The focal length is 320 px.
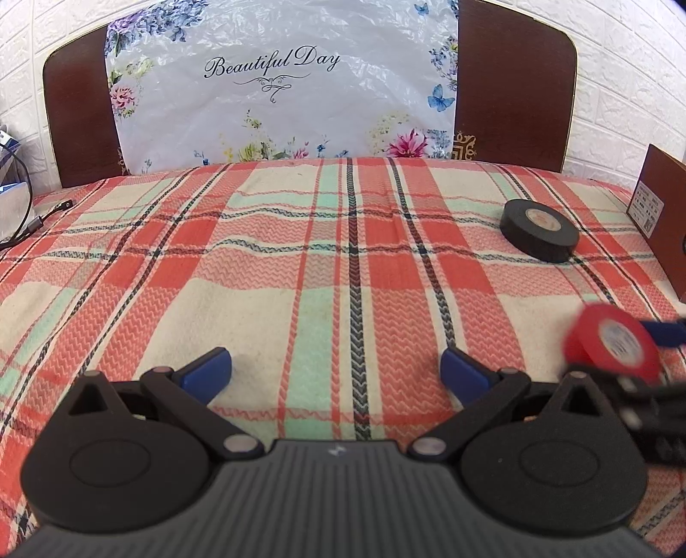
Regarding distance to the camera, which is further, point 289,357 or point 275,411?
point 289,357

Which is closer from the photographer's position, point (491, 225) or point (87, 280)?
point (87, 280)

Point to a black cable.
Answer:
(32,225)

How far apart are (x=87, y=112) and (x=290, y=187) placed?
36.6 centimetres

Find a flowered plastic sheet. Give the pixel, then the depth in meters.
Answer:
[278, 86], 0.336 meters

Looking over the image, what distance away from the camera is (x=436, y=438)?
0.061m

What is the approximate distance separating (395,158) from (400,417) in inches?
12.63

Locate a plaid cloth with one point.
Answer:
(299, 266)

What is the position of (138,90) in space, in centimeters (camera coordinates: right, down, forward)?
(-26.3, -25.0, 31.7)

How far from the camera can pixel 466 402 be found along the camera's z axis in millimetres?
106

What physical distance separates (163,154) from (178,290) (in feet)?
1.003

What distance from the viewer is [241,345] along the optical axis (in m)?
0.149

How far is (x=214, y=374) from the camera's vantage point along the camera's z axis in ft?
0.377

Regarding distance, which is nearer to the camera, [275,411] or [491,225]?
[275,411]

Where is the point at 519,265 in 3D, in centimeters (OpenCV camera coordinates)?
(13.4, -0.9, 20.4)

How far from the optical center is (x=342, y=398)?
127 millimetres

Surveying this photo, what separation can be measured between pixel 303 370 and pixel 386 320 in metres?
0.051

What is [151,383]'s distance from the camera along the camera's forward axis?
80 mm

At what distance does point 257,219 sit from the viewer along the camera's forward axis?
24.1cm

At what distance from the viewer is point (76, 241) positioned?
23.1cm
